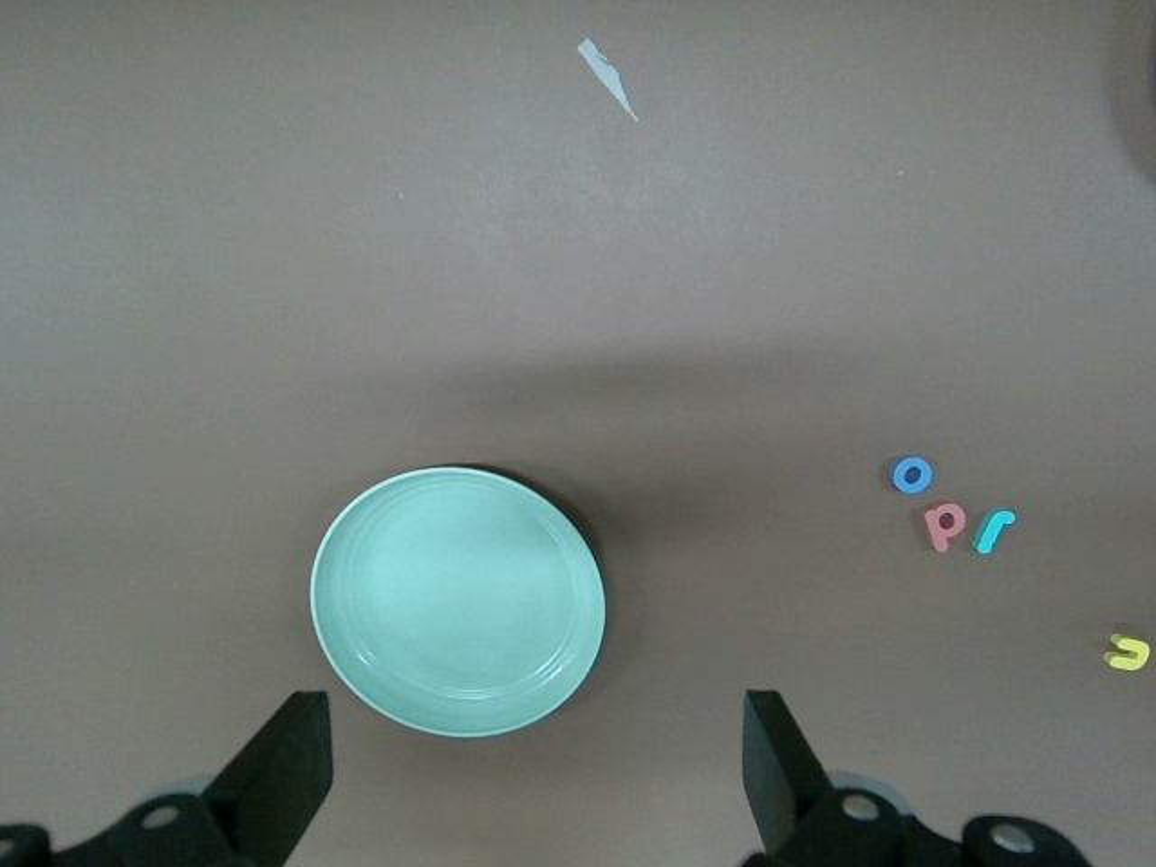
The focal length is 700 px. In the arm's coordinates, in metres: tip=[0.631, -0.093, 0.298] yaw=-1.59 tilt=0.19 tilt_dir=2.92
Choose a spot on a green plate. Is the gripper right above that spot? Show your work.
Green plate: pixel (456, 602)
Going straight down, the gripper lands at: (584, 412)
Offset right in the picture ≈ -0.091 m
Offset up in the picture ≈ -0.132 m
Picture right, in the arm's axes = (cos(yaw), sin(yaw)) = (cos(-1.59), sin(-1.59)) = (-0.019, -1.000)
Picture up, in the arm's axes = (-sin(yaw), cos(yaw)) = (1.000, -0.019)
Move = offset right × picture right + offset up × picture up = -0.091 × (-0.019, -1.000) + (-0.132) × (1.000, -0.019) = (-0.130, 0.094) m
Target = tip + move = (0.631, -0.093) + (-0.130, 0.094) = (0.501, 0.001) m
Distance to move = √((-0.130)² + 0.094²) = 0.160 m
Lined up (within 0.02 m)? 0.160 ≥ 0.02, so no
